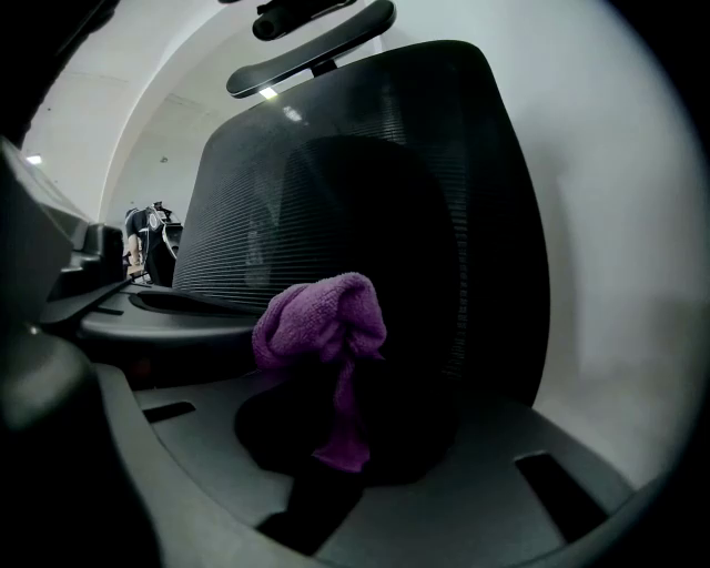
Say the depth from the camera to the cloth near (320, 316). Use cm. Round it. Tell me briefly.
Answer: The camera is separated from the cloth near (320, 316) by 8cm.
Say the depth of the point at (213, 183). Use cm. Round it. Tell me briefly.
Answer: The camera is separated from the point at (213, 183) by 21cm.
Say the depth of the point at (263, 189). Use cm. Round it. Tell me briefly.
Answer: The camera is separated from the point at (263, 189) by 16cm.
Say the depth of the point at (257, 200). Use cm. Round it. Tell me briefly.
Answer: The camera is separated from the point at (257, 200) by 16cm.
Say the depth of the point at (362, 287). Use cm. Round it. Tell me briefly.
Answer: The camera is separated from the point at (362, 287) by 9cm.
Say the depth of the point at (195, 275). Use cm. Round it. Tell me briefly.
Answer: The camera is separated from the point at (195, 275) by 20cm.
